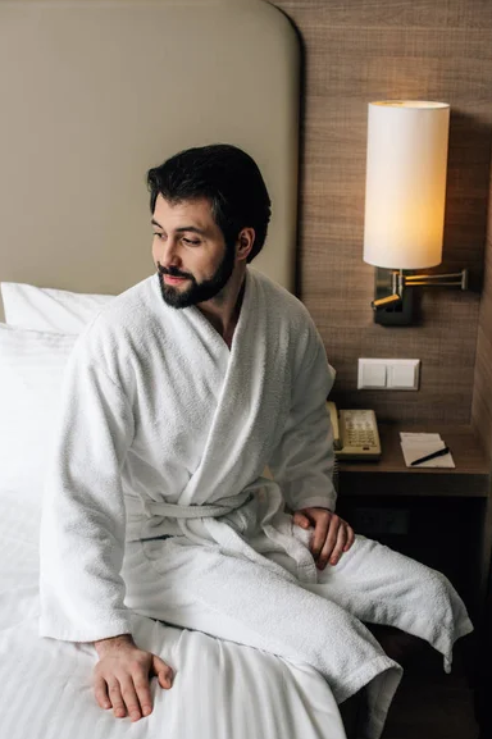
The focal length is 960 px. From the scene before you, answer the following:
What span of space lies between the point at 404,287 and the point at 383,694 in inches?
41.6

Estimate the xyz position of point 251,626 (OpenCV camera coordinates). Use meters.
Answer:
(0.01, 0.45, 1.67)

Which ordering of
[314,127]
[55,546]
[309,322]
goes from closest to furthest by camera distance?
[55,546]
[309,322]
[314,127]

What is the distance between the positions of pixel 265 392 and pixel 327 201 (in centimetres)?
73

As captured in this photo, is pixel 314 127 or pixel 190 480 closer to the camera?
pixel 190 480

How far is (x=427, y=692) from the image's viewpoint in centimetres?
236

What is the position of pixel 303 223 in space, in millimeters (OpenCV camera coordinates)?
(144, -370, 2424)

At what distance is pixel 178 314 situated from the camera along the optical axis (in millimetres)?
1770

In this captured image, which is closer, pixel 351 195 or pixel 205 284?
pixel 205 284

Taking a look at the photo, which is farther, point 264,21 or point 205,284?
point 264,21

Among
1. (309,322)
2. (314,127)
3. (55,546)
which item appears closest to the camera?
(55,546)

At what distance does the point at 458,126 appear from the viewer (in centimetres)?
233

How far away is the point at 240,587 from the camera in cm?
171

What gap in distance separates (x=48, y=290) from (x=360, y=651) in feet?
4.15

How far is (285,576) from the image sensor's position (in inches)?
70.5

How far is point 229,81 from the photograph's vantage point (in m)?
2.29

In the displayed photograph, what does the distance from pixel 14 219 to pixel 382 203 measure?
0.93 metres

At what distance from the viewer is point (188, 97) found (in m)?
2.31

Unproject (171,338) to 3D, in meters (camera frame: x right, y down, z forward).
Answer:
(-0.14, -0.06, 1.77)

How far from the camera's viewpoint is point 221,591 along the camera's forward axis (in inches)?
67.6

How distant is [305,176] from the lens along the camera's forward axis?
2386 millimetres

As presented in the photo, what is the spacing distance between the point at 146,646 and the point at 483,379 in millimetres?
1171

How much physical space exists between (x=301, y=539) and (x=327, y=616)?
0.87 ft
